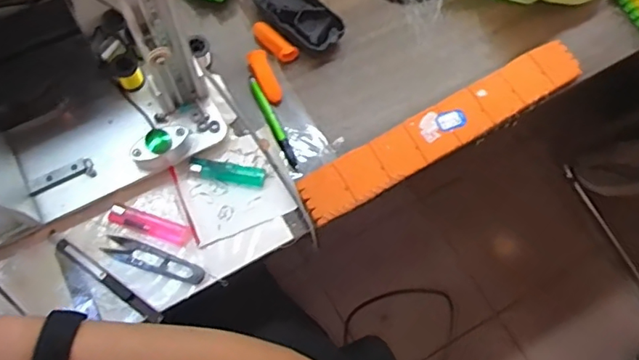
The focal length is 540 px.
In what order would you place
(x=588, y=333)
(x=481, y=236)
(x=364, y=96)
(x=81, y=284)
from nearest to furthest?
1. (x=81, y=284)
2. (x=364, y=96)
3. (x=588, y=333)
4. (x=481, y=236)

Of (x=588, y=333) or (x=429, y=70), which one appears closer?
(x=429, y=70)

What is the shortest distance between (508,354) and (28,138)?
101.3 centimetres

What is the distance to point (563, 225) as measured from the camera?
4.246 ft

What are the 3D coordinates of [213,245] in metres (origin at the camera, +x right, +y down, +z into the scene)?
(-0.106, 0.066, 0.542)

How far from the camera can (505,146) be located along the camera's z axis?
1.297m

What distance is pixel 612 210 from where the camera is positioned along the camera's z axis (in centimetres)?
123.9

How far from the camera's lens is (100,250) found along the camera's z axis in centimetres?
53.2

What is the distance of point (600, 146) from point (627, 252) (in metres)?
0.249

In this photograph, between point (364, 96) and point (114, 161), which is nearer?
point (114, 161)

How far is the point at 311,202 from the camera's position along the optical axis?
0.548 m

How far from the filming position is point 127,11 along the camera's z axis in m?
0.431

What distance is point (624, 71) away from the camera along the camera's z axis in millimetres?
1099

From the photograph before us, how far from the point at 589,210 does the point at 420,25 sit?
2.788 ft

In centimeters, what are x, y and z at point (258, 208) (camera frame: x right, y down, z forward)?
(-6.2, 2.9, 55.7)

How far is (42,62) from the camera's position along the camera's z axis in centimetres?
50.0

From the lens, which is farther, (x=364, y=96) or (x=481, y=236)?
(x=481, y=236)

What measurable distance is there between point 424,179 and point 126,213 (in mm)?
911

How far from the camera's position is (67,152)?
0.547 meters

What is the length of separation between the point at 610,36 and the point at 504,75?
0.531 feet

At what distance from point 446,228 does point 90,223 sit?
98.7 centimetres

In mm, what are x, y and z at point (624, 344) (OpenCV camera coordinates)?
(635, 343, 1131)

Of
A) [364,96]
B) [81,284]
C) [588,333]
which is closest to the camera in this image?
[81,284]
